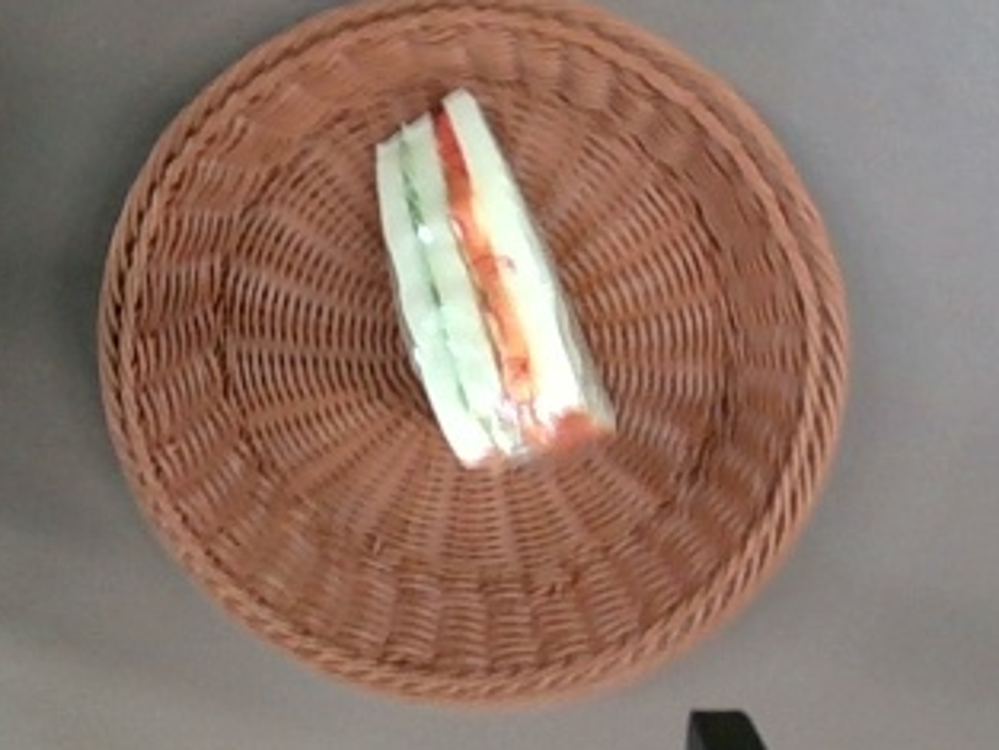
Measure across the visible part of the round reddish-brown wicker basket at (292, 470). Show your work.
Physical size ≈ 29.0 cm
Opposite edges: (100, 346), (844, 346)
Size in pixels = 844 − 100 = 744 px
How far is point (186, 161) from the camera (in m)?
0.469
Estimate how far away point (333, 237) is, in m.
0.515
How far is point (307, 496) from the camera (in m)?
0.550
